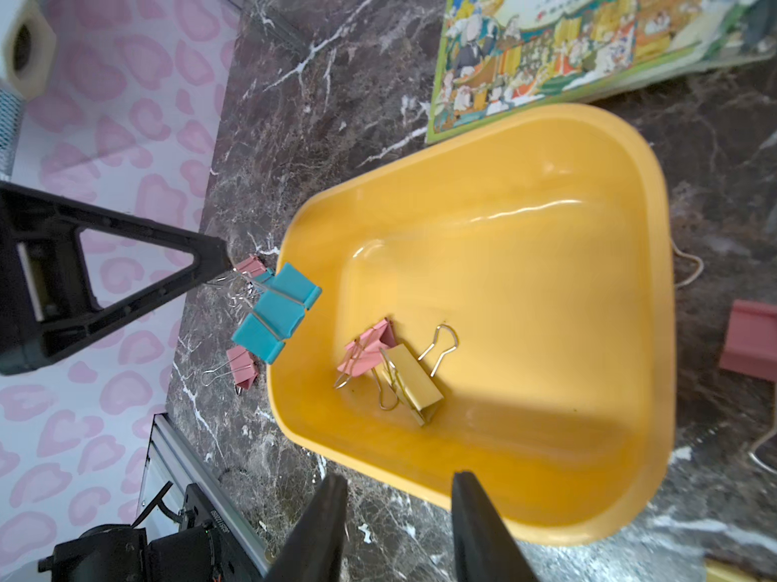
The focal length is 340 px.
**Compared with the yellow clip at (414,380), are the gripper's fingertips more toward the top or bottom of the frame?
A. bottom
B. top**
A

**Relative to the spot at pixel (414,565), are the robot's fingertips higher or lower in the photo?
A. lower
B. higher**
B

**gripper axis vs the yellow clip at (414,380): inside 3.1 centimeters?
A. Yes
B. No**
B

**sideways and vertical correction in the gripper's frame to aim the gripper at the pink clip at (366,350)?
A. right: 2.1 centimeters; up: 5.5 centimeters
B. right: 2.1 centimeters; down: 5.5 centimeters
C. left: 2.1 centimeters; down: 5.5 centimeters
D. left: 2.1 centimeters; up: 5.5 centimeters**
C

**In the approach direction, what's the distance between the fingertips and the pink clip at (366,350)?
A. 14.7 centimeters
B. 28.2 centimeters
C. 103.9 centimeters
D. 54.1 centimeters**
A

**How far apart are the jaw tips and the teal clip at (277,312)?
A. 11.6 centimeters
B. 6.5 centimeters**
A

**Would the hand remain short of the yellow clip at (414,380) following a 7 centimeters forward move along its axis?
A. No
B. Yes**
B

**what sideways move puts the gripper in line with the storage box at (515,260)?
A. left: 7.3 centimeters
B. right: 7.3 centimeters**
B

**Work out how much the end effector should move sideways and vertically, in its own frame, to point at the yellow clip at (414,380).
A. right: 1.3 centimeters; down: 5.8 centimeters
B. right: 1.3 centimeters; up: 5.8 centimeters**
A

